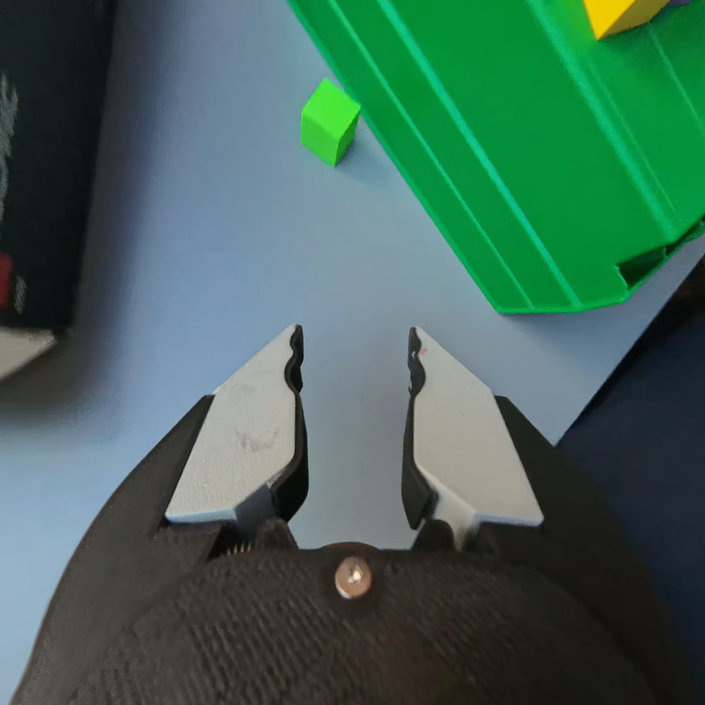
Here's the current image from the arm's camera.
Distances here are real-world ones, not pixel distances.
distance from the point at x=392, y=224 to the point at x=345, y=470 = 0.165 m
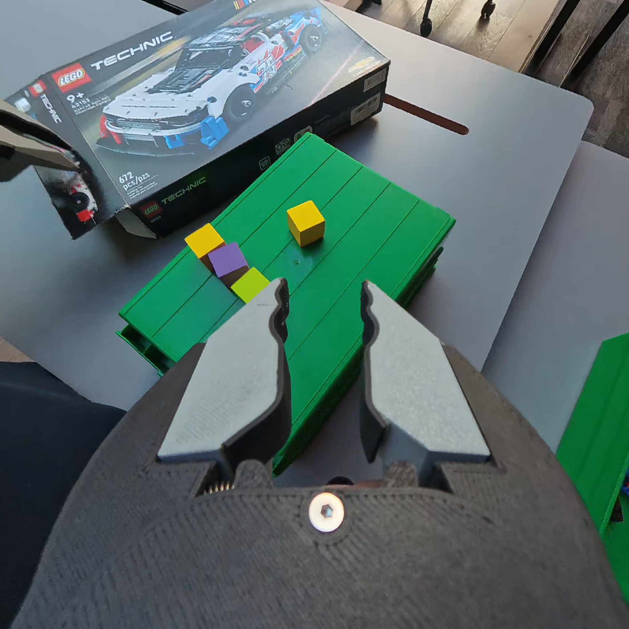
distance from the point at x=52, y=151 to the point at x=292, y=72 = 0.299 m
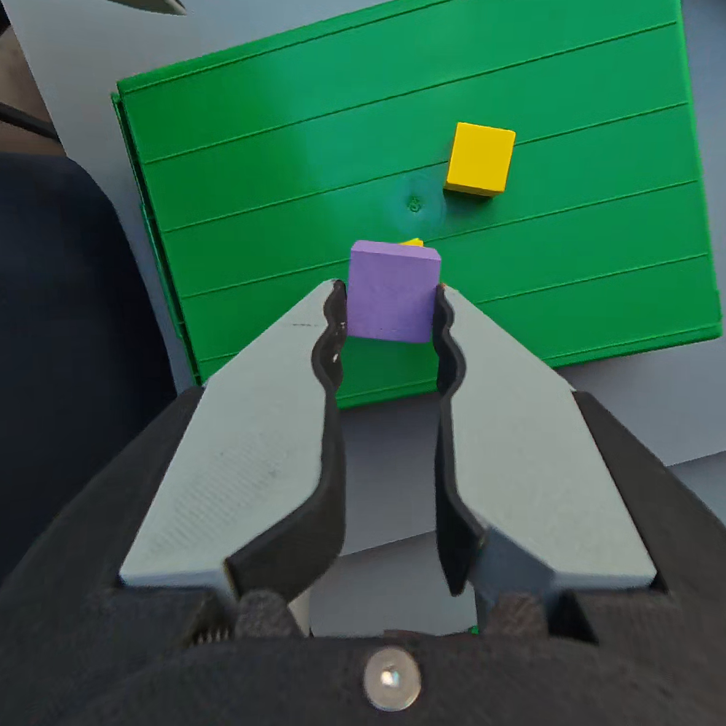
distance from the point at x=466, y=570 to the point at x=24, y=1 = 0.457 m
